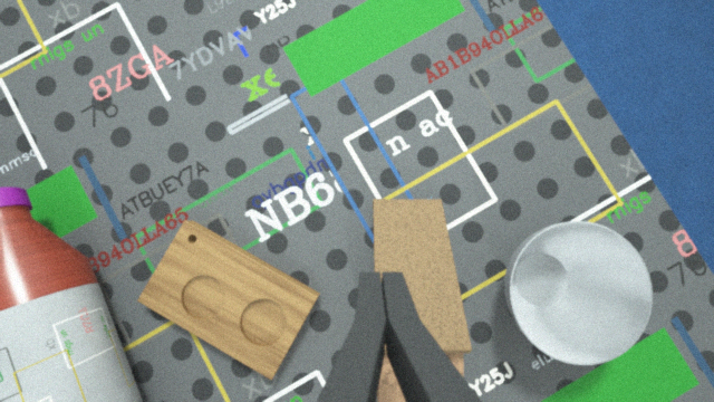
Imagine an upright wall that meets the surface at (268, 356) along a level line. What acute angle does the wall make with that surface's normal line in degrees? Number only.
0
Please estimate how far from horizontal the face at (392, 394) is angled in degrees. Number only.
0
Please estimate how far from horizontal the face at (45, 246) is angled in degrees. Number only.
77
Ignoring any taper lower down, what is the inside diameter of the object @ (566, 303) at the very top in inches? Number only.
3
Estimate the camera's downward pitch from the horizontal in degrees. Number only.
86
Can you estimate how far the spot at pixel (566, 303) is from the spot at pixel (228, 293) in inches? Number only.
10
